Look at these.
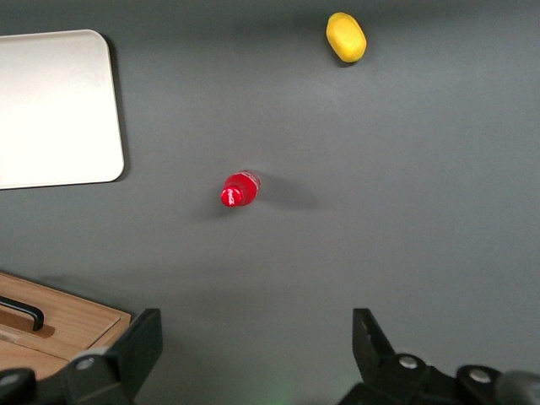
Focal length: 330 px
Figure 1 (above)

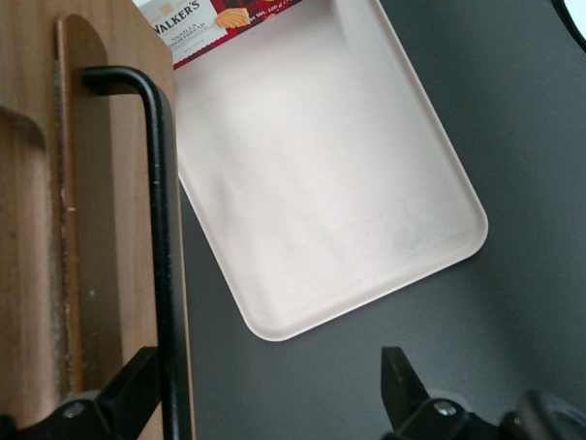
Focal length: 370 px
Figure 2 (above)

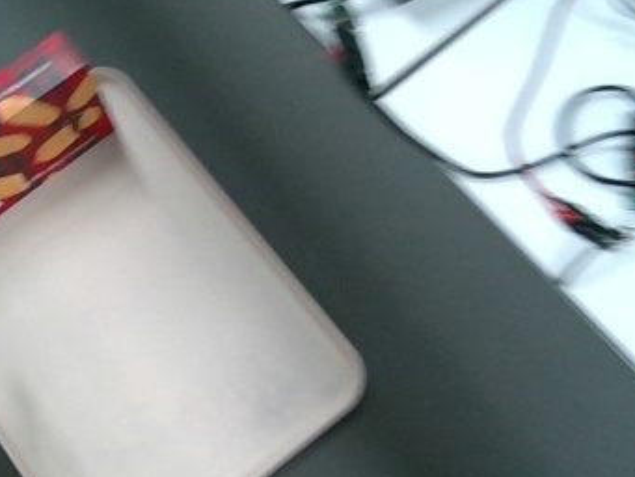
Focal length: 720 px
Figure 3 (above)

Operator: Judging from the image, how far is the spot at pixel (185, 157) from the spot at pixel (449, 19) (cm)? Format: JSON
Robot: {"answer_cm": 27.4}
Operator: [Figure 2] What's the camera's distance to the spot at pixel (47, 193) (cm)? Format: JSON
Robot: {"answer_cm": 12.7}
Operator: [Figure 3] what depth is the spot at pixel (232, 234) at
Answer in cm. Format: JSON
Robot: {"answer_cm": 61.5}
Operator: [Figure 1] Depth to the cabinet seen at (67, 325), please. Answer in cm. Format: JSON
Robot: {"answer_cm": 56.0}
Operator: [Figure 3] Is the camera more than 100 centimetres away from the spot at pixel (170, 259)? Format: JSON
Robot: {"answer": false}
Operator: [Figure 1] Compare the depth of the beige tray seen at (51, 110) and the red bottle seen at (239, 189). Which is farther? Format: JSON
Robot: {"answer": "beige tray"}
